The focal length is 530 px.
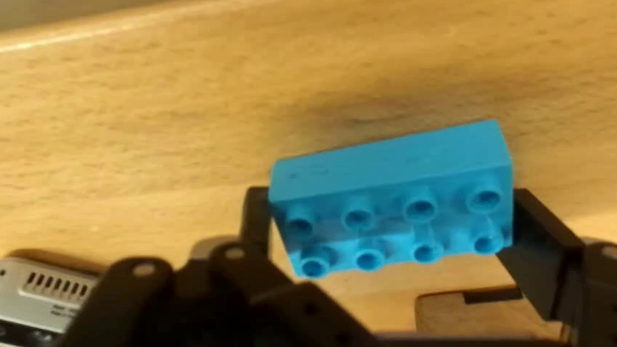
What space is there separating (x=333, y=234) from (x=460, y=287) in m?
0.077

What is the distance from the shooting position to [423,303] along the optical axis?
0.203 m

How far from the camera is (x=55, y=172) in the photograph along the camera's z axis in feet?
0.559

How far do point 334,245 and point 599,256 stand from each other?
0.214 ft

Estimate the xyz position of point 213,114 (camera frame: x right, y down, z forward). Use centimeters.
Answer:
(-2.8, -1.7, 15.5)

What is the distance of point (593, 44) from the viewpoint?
138 millimetres

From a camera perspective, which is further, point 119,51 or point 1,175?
point 1,175

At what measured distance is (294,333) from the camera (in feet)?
0.284

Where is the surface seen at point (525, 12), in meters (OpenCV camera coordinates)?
(0.053, -0.040, 0.134)

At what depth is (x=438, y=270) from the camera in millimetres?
196

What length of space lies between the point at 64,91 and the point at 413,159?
10.0cm

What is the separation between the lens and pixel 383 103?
15.1 cm

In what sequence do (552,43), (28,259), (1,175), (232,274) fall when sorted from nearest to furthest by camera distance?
1. (232,274)
2. (552,43)
3. (1,175)
4. (28,259)

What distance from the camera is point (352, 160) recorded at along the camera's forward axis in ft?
0.487

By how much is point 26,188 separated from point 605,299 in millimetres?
169

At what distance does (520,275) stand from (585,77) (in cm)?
5.6

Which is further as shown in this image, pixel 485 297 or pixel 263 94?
pixel 485 297

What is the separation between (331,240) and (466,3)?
0.071 meters

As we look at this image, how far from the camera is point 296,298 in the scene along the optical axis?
9.6 cm

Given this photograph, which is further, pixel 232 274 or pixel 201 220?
pixel 201 220

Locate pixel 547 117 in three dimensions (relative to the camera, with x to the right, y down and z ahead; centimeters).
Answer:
(6.7, -1.6, 15.2)

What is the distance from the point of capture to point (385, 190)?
0.459 feet

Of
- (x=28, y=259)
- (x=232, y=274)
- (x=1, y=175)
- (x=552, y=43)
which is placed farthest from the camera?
(x=28, y=259)
